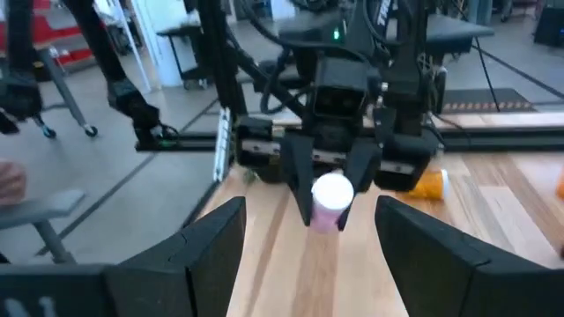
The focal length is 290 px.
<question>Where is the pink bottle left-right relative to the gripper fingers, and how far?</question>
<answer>20 mm right</answer>
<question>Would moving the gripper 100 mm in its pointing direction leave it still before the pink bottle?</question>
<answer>no</answer>
